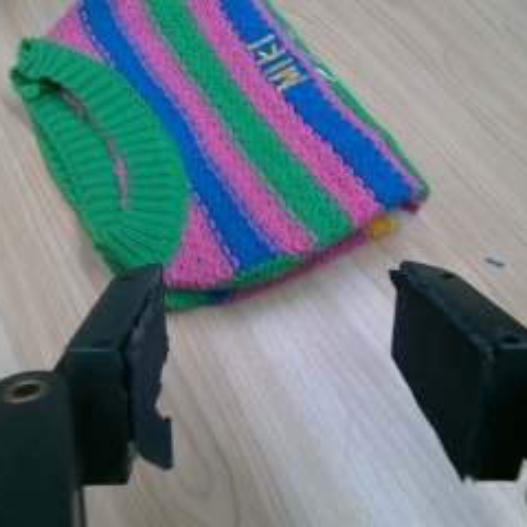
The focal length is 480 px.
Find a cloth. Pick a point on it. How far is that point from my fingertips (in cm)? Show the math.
Where the fingertips would meet: at (278, 291), depth ~ 11.2 cm
Cloth: at (229, 170), depth ~ 18.3 cm
Forward = object depth - fingertip depth = 18.3 - 11.2 = 7.1 cm
Right of the fingertips ~ -1.3 cm
Down from the fingertips ~ -4.2 cm
Straight-line distance = sqrt(forward**2 + right**2 + down**2) = sqrt(7.1**2 + (-1.3)**2 + (-4.2)**2) = 8.4 cm
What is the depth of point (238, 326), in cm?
17.6
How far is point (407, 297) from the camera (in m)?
0.096
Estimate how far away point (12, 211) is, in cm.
18.4
